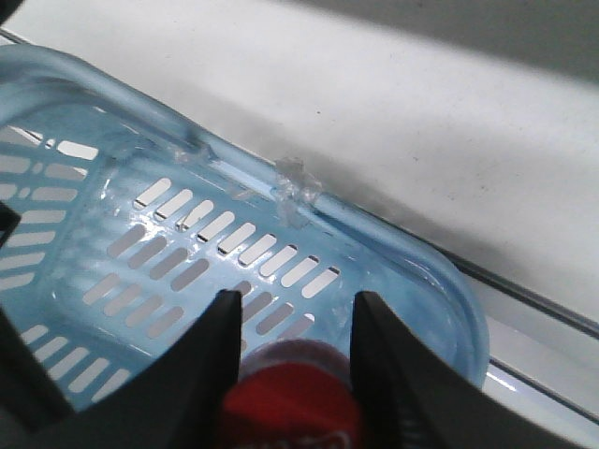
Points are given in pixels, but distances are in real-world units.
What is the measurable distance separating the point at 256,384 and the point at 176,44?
0.406 meters

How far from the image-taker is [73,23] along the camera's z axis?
470mm

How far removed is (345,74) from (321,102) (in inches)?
1.19

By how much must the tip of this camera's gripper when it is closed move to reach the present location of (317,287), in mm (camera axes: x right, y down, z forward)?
(12, 24, 197)

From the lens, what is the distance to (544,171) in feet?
0.921

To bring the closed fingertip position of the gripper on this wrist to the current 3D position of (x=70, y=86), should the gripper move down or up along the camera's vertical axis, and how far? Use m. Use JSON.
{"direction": "up", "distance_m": 0.078}

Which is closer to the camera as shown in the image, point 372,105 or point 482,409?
point 482,409

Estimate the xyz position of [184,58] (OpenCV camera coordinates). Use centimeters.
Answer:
(-10.6, -13.8, 42.4)

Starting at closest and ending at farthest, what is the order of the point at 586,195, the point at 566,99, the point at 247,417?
the point at 247,417, the point at 586,195, the point at 566,99

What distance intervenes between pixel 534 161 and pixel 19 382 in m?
0.282

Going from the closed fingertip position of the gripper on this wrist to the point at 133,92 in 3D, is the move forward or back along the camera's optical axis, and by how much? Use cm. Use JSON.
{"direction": "forward", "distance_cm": 6.8}

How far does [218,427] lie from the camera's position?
0.203 ft

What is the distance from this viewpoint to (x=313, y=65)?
0.375m

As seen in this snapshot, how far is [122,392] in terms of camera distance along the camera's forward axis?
73mm

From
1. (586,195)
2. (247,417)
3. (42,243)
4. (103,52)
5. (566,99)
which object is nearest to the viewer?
(247,417)

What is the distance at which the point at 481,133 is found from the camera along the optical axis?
304 mm

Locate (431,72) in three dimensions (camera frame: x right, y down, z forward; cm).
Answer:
(9.5, -10.0, 33.8)

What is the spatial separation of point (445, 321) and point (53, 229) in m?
0.270

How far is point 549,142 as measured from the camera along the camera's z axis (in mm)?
288

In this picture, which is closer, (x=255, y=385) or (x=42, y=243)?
(x=255, y=385)

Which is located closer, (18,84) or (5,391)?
(5,391)

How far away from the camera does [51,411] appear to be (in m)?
0.112

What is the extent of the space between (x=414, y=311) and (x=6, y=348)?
196 millimetres

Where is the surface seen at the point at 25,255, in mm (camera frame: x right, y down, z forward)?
(-191, 32, 324)

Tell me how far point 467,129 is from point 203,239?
0.202 metres

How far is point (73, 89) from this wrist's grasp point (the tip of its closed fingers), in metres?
0.132

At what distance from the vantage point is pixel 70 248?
35.0 centimetres
